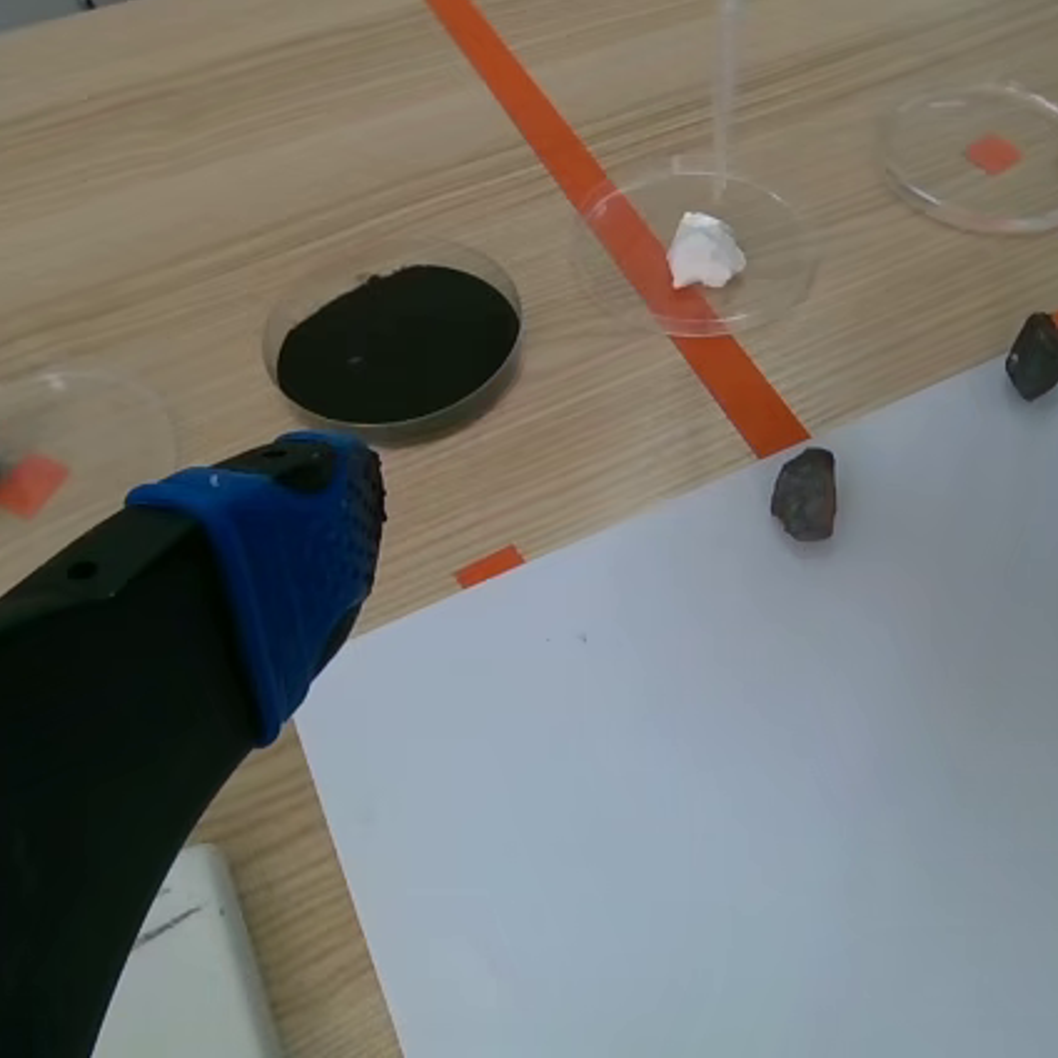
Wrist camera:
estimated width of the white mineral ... 1.1 inches
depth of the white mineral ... 14.0 inches
